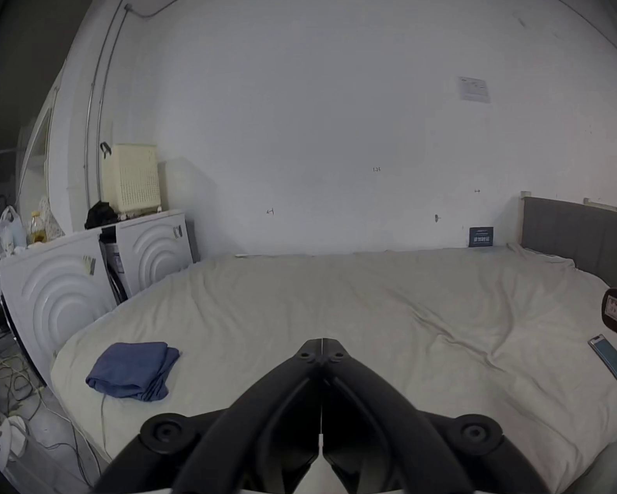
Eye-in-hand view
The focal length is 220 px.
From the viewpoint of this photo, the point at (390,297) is 661 mm away.
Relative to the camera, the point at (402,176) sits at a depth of 1114 mm.
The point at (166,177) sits 1475 mm from the camera.
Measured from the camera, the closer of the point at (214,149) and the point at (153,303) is the point at (153,303).
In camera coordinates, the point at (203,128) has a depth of 1303 mm.
